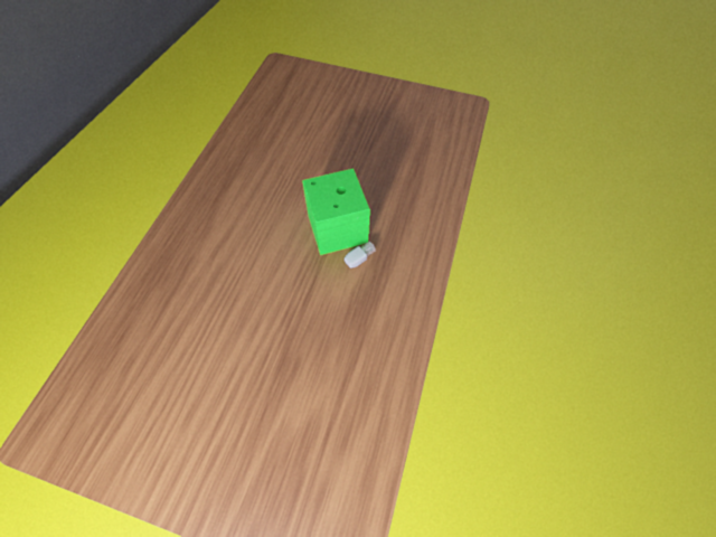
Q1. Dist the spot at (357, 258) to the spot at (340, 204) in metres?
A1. 0.07

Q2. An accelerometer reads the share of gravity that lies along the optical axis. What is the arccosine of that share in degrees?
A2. 28

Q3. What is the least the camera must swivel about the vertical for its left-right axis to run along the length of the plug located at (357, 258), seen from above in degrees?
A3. 38

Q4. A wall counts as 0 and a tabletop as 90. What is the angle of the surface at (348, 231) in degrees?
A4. 0

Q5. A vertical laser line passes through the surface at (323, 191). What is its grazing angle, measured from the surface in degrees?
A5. 90

